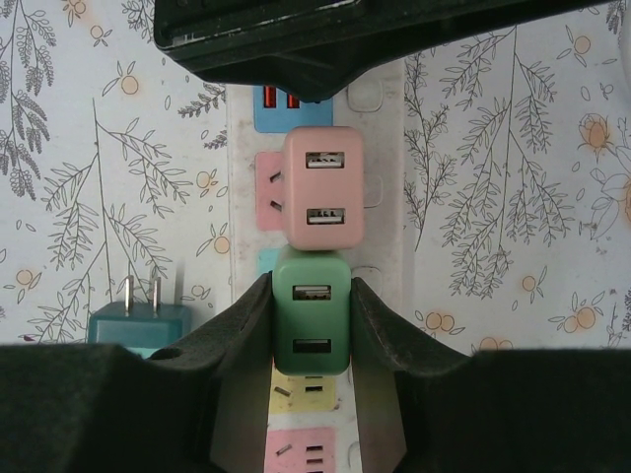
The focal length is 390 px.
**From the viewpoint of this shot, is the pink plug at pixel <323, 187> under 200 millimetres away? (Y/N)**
Y.

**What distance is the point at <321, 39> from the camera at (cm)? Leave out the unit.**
8.3

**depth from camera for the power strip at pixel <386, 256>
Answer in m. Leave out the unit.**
0.175

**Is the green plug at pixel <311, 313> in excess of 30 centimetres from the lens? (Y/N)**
N.

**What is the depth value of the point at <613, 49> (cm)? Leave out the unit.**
21.0

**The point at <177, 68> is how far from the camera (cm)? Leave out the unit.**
18.8

